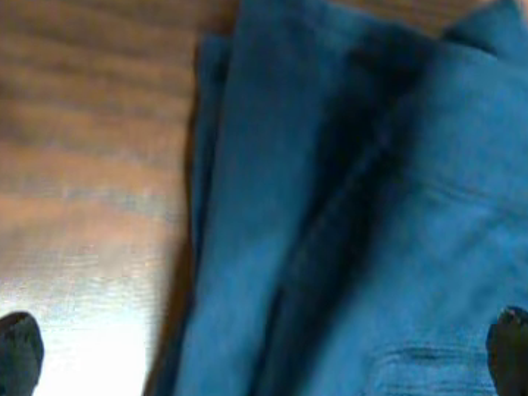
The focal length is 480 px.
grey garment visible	0
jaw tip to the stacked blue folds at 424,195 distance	0.112 metres
